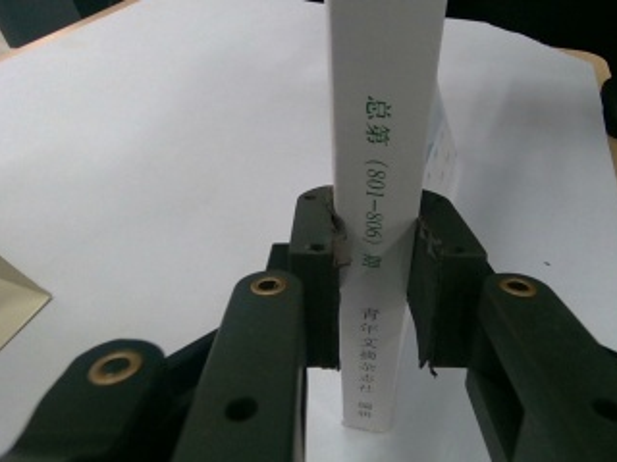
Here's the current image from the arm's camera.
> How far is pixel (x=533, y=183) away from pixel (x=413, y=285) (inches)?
Close to 8 inches.
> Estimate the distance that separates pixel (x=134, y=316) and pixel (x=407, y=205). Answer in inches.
Straight line: 6 inches.
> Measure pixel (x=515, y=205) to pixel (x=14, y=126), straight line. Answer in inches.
14 inches
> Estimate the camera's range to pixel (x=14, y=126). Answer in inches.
Estimated at 12 inches.
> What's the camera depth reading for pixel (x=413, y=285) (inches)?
It's about 4 inches away.
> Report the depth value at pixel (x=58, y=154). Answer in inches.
11 inches, roughly.
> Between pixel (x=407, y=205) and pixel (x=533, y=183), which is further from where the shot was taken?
Pixel (x=533, y=183), I'd say.
